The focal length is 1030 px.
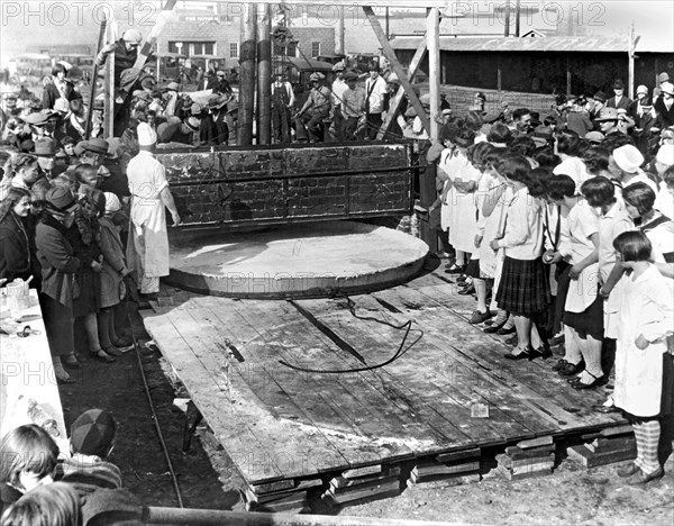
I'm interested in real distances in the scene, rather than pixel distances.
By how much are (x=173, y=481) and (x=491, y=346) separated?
3.27 metres

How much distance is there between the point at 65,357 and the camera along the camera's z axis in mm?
9539

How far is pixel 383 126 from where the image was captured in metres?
15.0

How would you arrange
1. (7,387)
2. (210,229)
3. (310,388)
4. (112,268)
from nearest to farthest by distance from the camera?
1. (7,387)
2. (310,388)
3. (112,268)
4. (210,229)

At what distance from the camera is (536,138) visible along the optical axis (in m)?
13.3

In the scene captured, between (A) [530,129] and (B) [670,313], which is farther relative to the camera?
(A) [530,129]

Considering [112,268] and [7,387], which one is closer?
[7,387]

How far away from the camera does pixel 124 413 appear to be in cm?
879

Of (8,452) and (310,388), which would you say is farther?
(310,388)

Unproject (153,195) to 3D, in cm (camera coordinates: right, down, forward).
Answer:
(-192, -71, 1078)

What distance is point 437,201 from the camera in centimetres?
1283

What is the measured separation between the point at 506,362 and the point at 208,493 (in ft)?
9.67

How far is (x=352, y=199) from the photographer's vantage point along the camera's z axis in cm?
1290

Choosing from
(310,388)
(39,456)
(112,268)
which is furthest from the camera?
(112,268)

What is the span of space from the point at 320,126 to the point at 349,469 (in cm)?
1327

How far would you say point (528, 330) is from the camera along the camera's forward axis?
8.99 metres

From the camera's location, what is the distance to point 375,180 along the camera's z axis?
42.7 ft

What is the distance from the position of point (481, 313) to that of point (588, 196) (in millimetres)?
2447

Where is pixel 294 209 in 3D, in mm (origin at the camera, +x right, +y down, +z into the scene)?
(-517, -655, 12625)

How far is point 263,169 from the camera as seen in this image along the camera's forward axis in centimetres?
1245

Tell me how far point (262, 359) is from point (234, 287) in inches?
78.6

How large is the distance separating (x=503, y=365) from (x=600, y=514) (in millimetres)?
2081

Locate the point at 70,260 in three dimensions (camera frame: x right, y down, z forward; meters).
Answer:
(-2.34, -0.02, 9.03)
